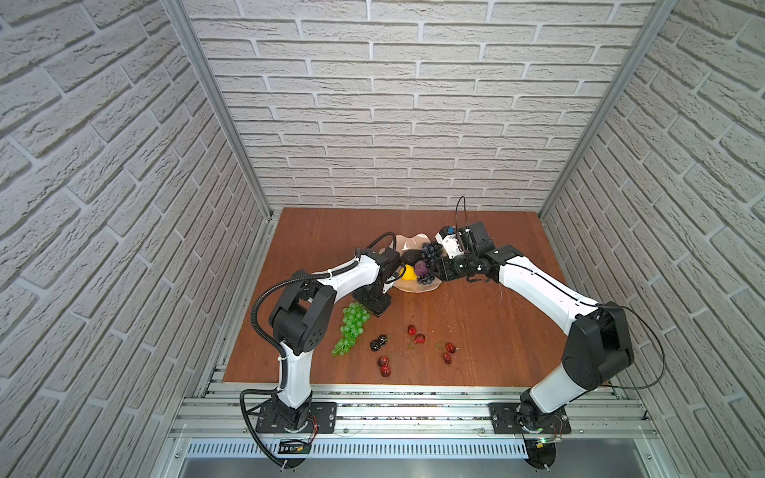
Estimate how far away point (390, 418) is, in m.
0.770
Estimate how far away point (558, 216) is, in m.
1.194
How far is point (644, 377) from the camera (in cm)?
77.8
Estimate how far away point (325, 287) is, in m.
0.524
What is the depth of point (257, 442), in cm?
70.5
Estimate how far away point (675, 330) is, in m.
0.687
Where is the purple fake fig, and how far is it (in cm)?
(420, 267), 100.1 cm
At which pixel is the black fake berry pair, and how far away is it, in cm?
(375, 345), 86.0 cm
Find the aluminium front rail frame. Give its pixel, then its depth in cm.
(371, 423), 74.8 cm
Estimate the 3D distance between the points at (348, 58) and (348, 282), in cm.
64.6
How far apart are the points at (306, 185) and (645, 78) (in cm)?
113.6
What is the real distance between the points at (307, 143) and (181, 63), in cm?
39.0
